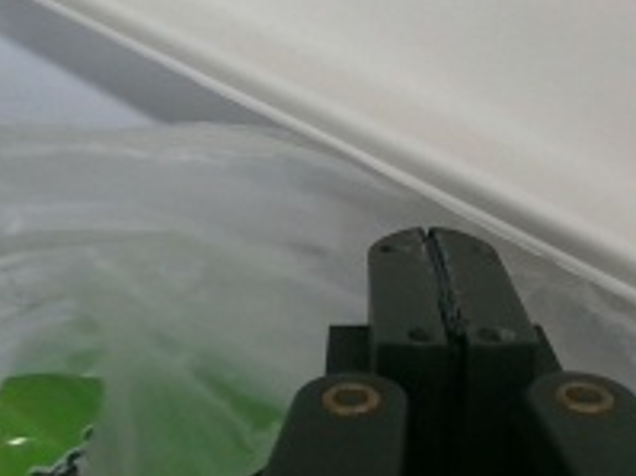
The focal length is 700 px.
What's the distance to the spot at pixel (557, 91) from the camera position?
Approximately 5.0 in
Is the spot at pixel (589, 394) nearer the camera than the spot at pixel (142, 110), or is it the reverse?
The spot at pixel (589, 394)
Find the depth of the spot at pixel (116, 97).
Approximately 6.2 in
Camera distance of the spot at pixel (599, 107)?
Approximately 4.9 in
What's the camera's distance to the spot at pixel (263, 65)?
Approximately 5.9 in
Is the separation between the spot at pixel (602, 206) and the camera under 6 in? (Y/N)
Y
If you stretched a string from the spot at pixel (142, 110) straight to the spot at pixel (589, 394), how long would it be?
Approximately 4.6 in
